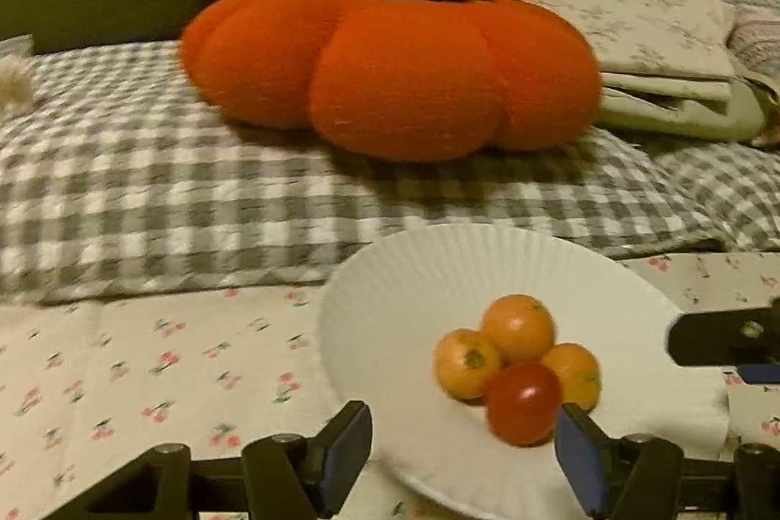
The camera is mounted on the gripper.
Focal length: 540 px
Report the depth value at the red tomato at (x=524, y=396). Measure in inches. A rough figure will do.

Estimated at 9 inches.

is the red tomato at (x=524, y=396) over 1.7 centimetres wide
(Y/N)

Y.

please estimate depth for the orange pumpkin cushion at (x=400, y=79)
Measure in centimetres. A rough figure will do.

Roughly 31 centimetres.

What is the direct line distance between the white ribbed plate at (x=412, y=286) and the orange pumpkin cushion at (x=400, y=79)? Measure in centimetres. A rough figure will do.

Approximately 13 centimetres.

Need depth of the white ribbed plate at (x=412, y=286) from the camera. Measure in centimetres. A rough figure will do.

About 30 centimetres from the camera.

